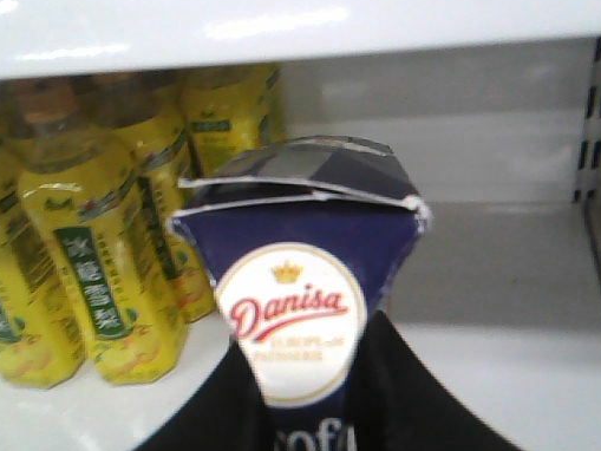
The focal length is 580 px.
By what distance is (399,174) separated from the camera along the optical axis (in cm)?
11.1

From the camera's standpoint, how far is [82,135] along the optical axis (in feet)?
1.179

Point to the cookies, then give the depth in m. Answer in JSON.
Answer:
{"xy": [295, 253], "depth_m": 0.089}

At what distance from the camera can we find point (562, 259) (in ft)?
1.545

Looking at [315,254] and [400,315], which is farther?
[400,315]

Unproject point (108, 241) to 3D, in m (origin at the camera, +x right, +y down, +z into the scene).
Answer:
(-0.119, 0.010, 0.364)

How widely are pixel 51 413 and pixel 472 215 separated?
0.383 metres

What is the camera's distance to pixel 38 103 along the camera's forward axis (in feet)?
1.154

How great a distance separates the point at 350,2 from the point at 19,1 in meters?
0.100

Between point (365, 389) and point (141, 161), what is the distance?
0.332m

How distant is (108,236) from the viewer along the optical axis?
14.28 inches

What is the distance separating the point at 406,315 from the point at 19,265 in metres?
0.275

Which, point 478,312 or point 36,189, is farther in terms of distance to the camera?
point 478,312

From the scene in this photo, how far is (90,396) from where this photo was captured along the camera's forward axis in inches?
16.74

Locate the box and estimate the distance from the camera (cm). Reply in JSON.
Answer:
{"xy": [89, 253], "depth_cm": 36.6}

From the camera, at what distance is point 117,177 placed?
0.364 metres

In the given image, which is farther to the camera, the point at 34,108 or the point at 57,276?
the point at 57,276

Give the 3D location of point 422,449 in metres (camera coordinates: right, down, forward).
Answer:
(0.015, 0.027, 0.071)

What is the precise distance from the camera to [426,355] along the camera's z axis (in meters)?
0.410
